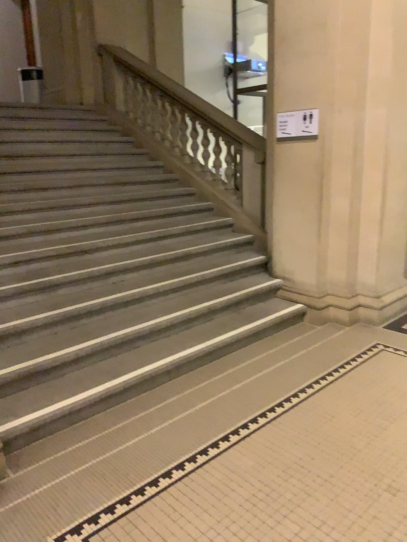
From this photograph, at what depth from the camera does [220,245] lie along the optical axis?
15.1 feet

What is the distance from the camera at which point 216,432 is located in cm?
247

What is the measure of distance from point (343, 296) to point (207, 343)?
1415mm

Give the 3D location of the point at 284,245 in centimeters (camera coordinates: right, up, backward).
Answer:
(76, 18, -420)

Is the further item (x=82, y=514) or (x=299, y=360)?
(x=299, y=360)

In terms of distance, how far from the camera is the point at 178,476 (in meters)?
2.14

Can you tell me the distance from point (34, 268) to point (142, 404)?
1.46m

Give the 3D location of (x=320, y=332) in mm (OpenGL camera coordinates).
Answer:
(988, -567, -3789)

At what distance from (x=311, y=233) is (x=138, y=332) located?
1764 mm

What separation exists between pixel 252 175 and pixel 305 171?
1095 millimetres

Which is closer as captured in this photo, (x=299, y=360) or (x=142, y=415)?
(x=142, y=415)

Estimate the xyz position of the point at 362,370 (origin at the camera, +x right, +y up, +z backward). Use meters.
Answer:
(1.12, -0.74, -3.14)

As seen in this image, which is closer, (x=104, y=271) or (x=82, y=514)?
(x=82, y=514)

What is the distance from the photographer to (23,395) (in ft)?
8.49

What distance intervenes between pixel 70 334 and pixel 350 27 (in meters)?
3.13

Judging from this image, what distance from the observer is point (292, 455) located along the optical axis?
7.48 feet

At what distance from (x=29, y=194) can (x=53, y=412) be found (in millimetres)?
2477

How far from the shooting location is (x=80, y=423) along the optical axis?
258 cm

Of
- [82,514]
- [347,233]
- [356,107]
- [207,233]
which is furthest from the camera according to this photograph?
[207,233]

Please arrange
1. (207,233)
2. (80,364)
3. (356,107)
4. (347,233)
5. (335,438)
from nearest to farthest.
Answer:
(335,438) → (80,364) → (356,107) → (347,233) → (207,233)

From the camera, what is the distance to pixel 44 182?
457cm

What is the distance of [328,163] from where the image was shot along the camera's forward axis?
3783mm

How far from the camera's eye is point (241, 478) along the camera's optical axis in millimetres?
2125
